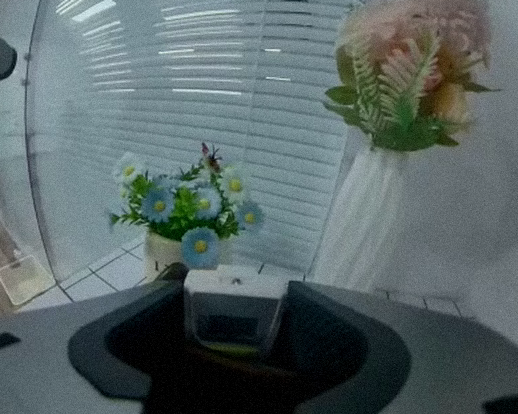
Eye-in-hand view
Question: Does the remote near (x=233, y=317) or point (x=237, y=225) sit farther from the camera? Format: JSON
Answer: {"estimate": "point (x=237, y=225)"}

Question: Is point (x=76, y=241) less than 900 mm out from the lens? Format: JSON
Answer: {"estimate": true}

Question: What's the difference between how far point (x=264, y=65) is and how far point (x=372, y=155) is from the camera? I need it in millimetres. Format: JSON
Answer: {"estimate_mm": 112}

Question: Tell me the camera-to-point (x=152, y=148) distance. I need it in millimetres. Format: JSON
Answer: {"estimate_mm": 367}

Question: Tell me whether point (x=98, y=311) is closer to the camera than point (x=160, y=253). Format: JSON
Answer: {"estimate": true}

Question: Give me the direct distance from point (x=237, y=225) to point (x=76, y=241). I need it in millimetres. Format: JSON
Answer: {"estimate_mm": 731}

